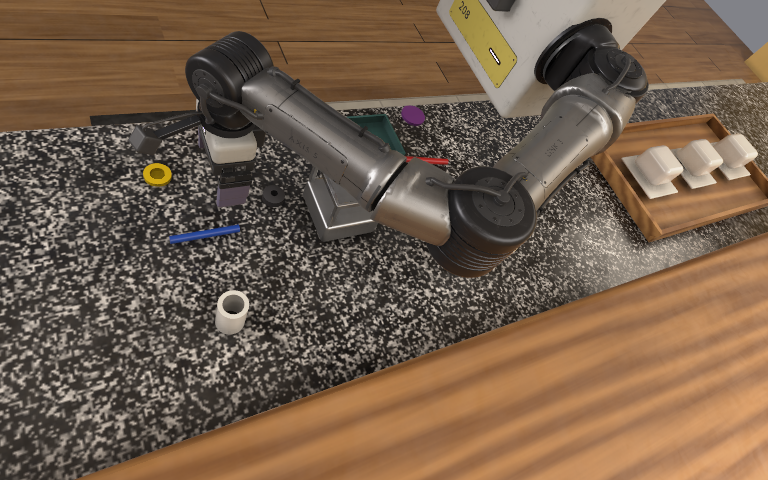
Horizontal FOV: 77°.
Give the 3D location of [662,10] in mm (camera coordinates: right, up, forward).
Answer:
(2435, 2007, 4242)

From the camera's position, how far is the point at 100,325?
0.625m

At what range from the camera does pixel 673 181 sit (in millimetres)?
1212

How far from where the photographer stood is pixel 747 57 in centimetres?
435.3

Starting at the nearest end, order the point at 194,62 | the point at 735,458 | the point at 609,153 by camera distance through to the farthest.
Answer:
the point at 194,62 < the point at 735,458 < the point at 609,153

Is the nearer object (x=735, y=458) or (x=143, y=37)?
(x=735, y=458)

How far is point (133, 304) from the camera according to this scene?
651 mm

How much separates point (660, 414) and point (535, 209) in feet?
1.595

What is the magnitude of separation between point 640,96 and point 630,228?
1.483ft

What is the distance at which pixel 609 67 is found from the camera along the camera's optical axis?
701 millimetres

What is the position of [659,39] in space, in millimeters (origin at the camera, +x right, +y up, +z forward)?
(2225, 1619, 3917)

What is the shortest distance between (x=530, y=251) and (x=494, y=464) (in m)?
0.431

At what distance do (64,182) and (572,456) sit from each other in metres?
0.829

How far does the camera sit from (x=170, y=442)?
586 millimetres

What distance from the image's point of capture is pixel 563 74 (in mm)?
780

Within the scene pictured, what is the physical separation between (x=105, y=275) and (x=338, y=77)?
6.436ft

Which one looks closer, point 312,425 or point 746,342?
point 312,425

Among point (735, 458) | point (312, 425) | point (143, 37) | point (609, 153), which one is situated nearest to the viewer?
point (312, 425)

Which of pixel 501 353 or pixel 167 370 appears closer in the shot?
pixel 167 370

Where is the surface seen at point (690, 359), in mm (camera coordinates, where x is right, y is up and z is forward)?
(543, -212, 859)

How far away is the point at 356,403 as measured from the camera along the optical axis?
24.55 inches

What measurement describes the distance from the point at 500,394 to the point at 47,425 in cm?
57.1

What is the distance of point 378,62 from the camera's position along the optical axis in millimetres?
2579
